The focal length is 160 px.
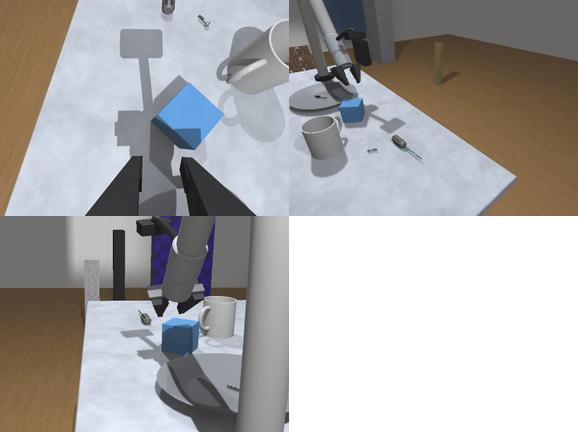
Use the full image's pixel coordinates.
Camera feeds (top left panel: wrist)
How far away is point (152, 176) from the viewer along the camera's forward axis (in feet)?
0.781

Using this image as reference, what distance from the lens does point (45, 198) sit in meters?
0.218

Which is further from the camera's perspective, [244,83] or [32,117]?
[32,117]

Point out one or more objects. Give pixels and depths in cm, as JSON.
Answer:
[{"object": "cube", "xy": [187, 118], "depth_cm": 19.9}, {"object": "bolt", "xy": [205, 21], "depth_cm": 30.1}, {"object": "mug", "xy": [267, 59], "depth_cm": 21.0}]

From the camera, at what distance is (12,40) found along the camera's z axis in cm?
103.2

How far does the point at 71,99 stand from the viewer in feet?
0.824

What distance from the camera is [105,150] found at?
240mm

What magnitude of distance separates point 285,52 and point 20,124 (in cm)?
118.4

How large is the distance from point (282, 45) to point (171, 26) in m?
0.185

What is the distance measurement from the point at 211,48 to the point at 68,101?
10.72 inches

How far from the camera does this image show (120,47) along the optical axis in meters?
0.279

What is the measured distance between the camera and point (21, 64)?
1.004 metres

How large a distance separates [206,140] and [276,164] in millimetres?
126

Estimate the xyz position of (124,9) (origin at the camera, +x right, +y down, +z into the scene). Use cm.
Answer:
(-3.8, -18.6, 29.7)

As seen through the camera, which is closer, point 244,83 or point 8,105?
point 244,83

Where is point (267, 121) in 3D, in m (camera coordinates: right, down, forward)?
(0.217, 0.024, 0.277)

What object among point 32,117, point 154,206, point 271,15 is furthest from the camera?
point 32,117

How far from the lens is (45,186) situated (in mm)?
221
